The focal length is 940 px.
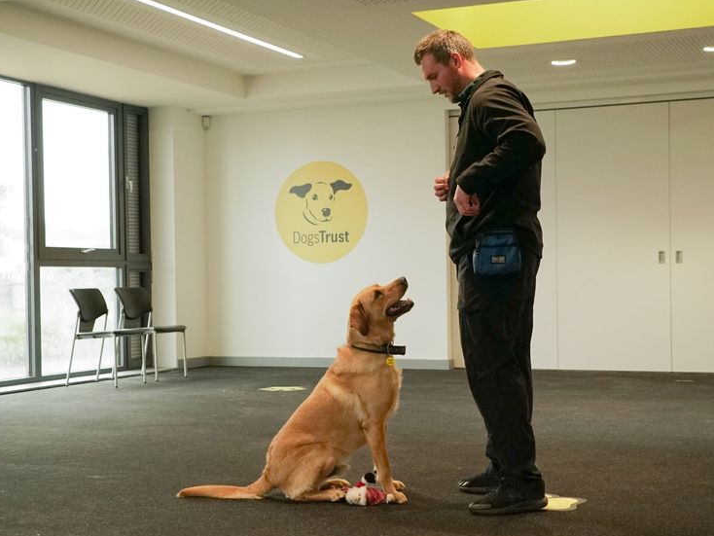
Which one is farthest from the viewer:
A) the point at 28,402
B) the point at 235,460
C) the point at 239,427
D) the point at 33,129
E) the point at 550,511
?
the point at 33,129

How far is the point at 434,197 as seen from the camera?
374 inches

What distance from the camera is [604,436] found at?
5.22m

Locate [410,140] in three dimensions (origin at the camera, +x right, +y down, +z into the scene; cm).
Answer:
(55, -130, 963)

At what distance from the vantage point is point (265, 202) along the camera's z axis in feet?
33.5

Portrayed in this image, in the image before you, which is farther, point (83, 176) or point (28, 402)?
point (83, 176)

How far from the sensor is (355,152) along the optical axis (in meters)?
9.86

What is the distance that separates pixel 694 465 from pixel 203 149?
288 inches

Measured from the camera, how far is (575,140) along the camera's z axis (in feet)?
30.1

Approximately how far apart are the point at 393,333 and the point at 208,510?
0.97 metres

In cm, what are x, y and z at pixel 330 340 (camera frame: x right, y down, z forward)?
(-28, 77, 991)

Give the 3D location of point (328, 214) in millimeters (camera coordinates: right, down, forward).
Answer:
(-304, -566, 9947)

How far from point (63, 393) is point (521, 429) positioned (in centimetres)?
542

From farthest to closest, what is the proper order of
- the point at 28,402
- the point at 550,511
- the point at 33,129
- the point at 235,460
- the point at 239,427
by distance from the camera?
the point at 33,129 → the point at 28,402 → the point at 239,427 → the point at 235,460 → the point at 550,511

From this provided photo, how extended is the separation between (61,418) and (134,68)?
334 cm

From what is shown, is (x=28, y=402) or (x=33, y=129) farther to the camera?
(x=33, y=129)

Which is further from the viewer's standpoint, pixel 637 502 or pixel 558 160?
pixel 558 160

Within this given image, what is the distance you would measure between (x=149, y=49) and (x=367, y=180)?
2636 mm

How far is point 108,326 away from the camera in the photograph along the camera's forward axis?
9.64 metres

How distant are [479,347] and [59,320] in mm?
6517

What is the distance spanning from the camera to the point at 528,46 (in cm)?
740

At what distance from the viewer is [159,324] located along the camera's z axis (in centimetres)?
1014

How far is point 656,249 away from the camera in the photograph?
8.95 meters
